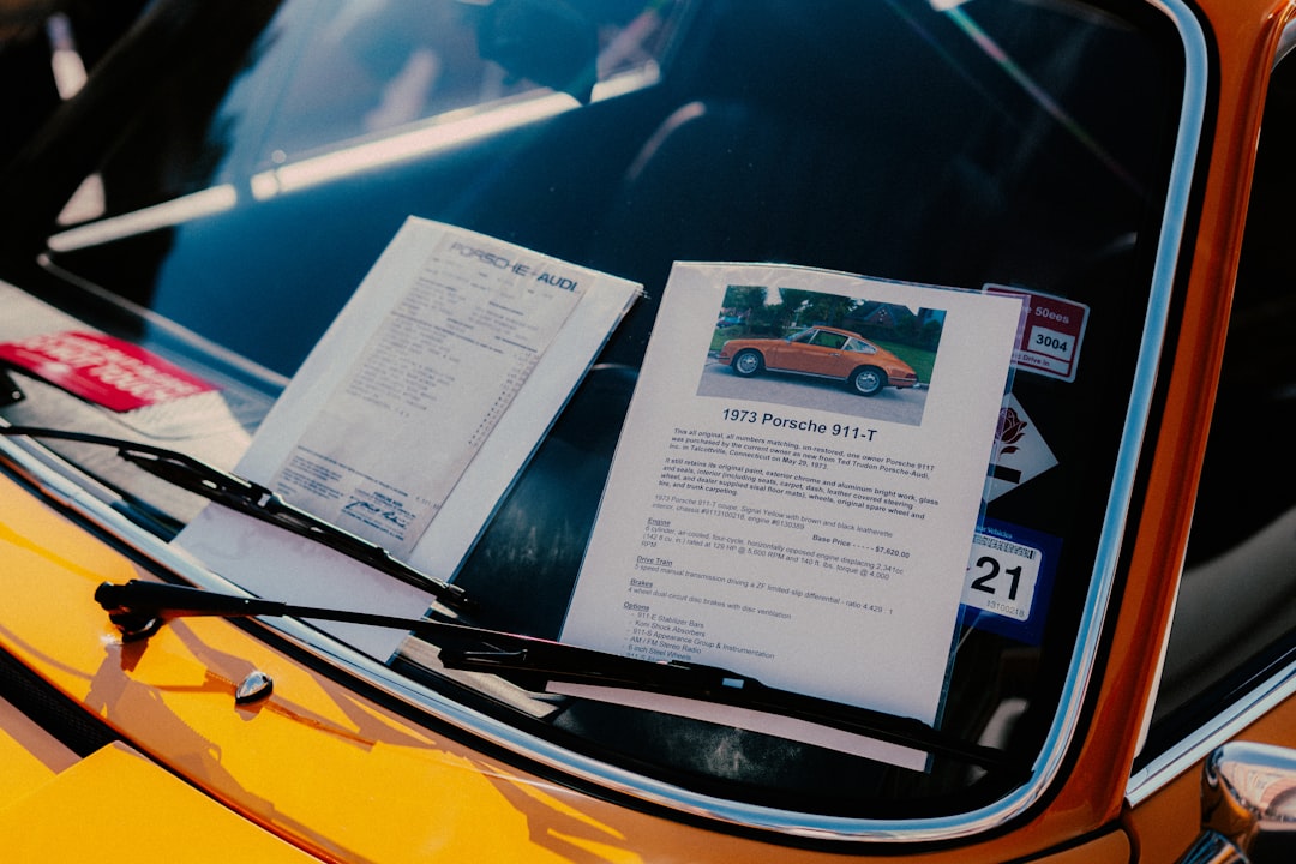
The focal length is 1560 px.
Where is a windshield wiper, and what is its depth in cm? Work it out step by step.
Pixel: (555, 665)
Endpoints: (101, 587), (1021, 768)
Size in pixels = √((1021 − 101)² + (768 − 587)²) = 938 px
Actual size ≈ 53.6 cm
Depth = focal length × actual size / size in pixels = 1560 × 53.6 / 938 = 89.1 cm
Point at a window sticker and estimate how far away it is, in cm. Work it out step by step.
Pixel: (1009, 581)
Endpoints: (1003, 635), (1015, 525)
Size in pixels = √((1015 − 1003)² + (635 − 525)²) = 111 px
Actual size ≈ 6.4 cm
Depth = focal length × actual size / size in pixels = 1560 × 6.4 / 111 = 89.9 cm
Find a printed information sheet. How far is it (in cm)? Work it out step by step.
Pixel: (803, 483)
Endpoints: (713, 661), (900, 283)
Size in pixels = √((900 − 713)² + (661 − 283)²) = 422 px
Actual size ≈ 24.9 cm
Depth = focal length × actual size / size in pixels = 1560 × 24.9 / 422 = 92.0 cm
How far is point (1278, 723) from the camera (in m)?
0.945
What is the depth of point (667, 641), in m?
0.904
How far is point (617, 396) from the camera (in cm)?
101.1
